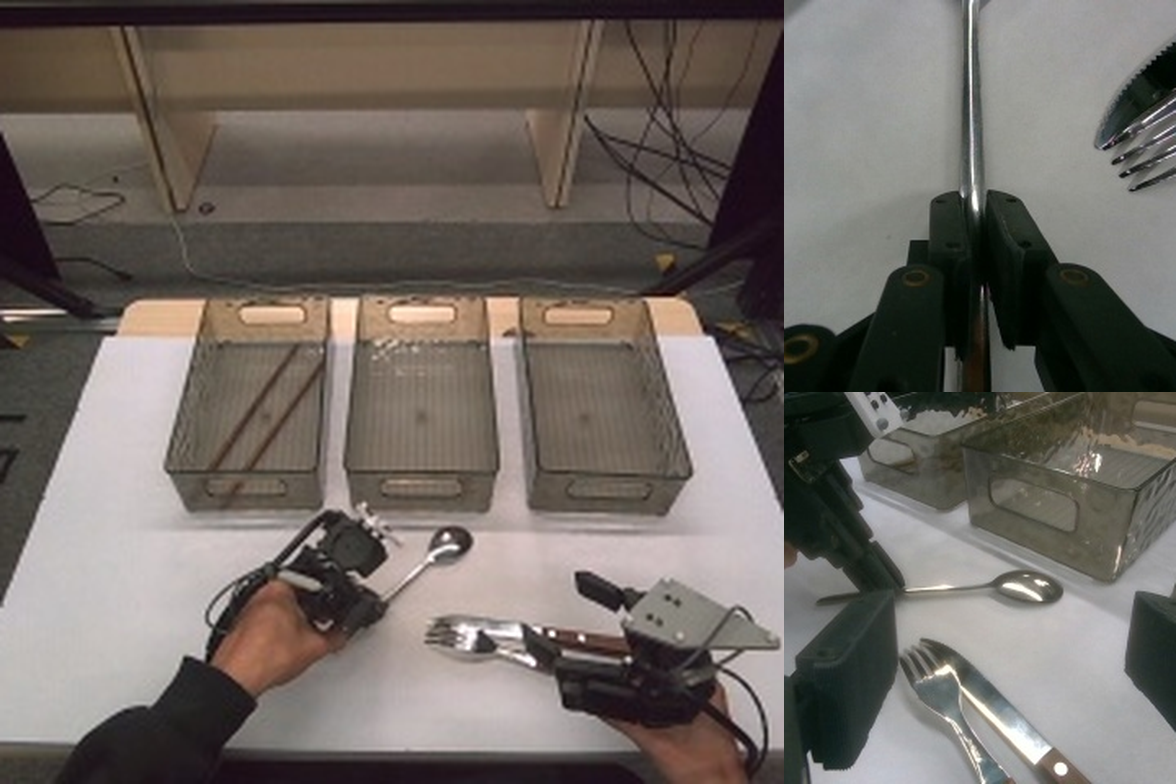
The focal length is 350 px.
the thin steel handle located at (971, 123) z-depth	11.3 cm
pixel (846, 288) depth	10.2 cm
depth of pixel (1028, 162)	11.6 cm
